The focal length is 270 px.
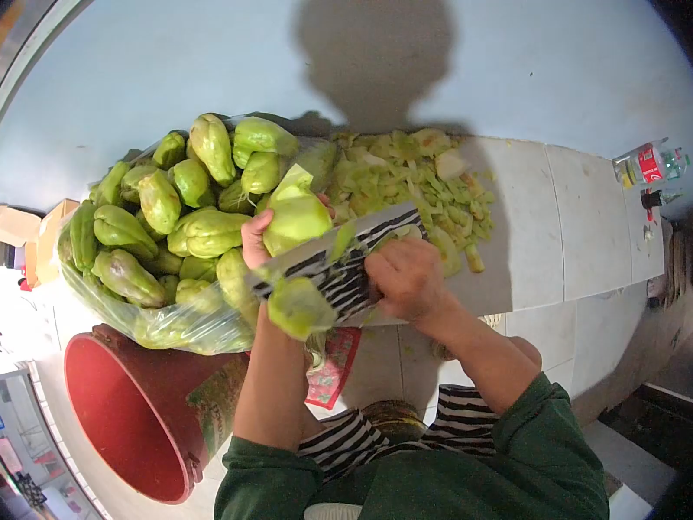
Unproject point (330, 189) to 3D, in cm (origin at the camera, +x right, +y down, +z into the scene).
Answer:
(-2.9, -13.3, 48.8)

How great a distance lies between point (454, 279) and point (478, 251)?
77 mm

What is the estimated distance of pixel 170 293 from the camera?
15.37 inches

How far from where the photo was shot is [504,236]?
0.495 metres

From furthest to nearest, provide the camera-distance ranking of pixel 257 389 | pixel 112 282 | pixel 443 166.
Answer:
pixel 443 166 → pixel 112 282 → pixel 257 389

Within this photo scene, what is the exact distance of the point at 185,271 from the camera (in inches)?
16.03

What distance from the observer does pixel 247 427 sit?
0.820 feet

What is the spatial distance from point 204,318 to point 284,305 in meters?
0.216

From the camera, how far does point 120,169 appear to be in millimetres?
350

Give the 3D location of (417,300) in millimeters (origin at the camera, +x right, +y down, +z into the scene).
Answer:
(70, 39, 253)

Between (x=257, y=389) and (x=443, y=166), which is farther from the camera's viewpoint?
(x=443, y=166)

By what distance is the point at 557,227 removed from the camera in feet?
1.596

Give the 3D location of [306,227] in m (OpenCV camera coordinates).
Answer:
(-0.037, -0.031, 0.244)

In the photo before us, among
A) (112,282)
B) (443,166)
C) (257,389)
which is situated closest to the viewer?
(257,389)

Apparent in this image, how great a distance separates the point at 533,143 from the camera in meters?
0.499

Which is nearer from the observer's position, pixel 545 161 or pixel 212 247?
pixel 212 247

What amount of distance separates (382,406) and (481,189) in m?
0.686

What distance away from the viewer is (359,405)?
0.809 m

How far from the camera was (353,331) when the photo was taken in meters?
0.821

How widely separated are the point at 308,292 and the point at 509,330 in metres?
0.870

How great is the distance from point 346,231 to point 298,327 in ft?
0.343

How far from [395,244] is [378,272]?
0.148 feet

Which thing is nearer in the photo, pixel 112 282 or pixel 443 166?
pixel 112 282
